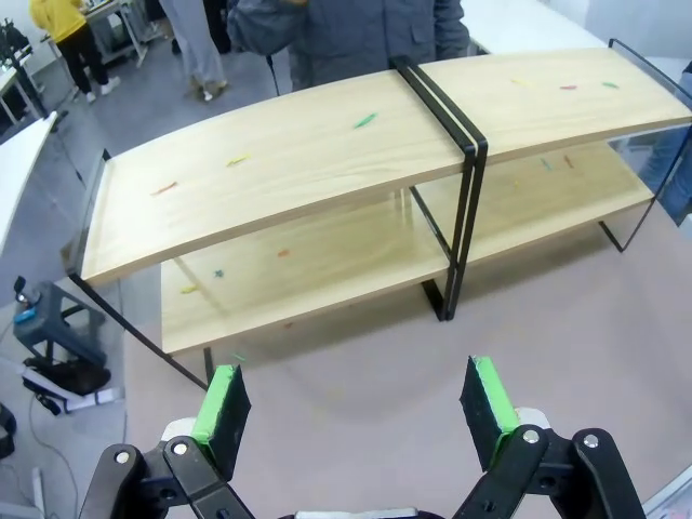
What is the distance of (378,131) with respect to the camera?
0.39 meters

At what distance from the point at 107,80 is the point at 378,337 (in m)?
3.88

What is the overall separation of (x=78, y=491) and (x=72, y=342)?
0.69 meters

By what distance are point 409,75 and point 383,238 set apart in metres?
0.22

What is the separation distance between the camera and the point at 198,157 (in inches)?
15.75

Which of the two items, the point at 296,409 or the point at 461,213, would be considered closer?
the point at 461,213

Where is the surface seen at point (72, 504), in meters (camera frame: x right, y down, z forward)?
(-1.215, 1.059, 1.200)

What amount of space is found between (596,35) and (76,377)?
2814 millimetres

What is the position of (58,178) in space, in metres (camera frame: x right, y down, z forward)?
(-2.303, -0.695, 2.499)

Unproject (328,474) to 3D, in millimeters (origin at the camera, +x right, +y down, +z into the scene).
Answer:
(-27, 302, 516)

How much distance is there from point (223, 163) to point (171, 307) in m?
0.24

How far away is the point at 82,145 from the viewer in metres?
2.74

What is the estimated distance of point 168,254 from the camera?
0.34 meters

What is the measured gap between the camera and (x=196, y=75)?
2680 mm

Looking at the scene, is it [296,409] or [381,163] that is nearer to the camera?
[381,163]

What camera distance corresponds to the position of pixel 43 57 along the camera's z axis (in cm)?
379.3

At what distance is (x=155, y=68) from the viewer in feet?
10.94

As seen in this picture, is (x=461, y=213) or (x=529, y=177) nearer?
(x=461, y=213)

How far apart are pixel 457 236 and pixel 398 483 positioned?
353 millimetres

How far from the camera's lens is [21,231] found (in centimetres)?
222.7

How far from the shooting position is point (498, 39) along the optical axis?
1.14 m

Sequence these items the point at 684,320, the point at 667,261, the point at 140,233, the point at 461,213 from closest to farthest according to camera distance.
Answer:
the point at 140,233 < the point at 461,213 < the point at 684,320 < the point at 667,261

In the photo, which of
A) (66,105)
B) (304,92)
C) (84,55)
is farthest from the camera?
(66,105)
